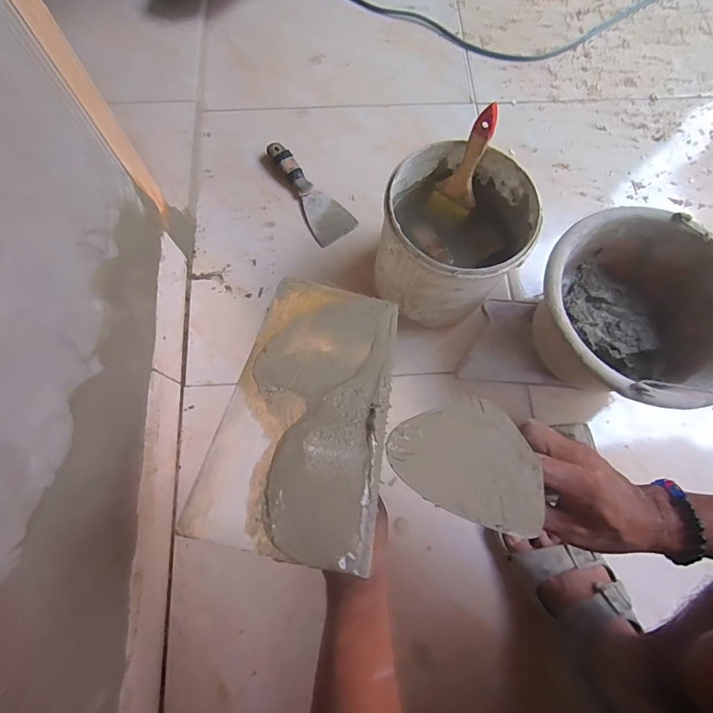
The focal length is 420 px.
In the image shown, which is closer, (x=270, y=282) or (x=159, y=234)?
(x=159, y=234)

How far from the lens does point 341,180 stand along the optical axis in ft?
2.281

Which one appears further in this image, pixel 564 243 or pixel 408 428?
pixel 564 243

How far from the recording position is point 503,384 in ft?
2.035

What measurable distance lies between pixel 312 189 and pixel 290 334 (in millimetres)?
488

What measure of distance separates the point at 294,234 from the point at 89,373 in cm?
38.3

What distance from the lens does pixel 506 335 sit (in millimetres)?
643

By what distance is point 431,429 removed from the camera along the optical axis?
263 mm

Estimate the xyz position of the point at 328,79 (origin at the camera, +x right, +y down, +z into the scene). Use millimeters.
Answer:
(-50, -500, 740)

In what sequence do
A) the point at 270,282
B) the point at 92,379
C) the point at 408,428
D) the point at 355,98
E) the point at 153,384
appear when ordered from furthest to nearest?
the point at 355,98 → the point at 270,282 → the point at 153,384 → the point at 92,379 → the point at 408,428

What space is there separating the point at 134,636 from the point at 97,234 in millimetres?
413

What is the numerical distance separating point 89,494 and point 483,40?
37.32 inches

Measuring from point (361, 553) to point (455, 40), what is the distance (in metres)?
0.905

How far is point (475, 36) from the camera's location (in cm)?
77.4

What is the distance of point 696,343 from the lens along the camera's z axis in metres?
0.547

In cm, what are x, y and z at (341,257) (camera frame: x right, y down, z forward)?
(-2.4, -15.6, 65.7)

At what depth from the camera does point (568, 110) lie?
743mm

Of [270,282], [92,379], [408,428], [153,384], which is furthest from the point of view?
[270,282]

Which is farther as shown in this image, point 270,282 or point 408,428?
point 270,282

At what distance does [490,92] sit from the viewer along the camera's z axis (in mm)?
741

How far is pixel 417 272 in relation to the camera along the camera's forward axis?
0.502m

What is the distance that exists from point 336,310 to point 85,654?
1.187 feet

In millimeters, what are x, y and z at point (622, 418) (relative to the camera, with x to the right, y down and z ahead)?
(371, 86, 606)
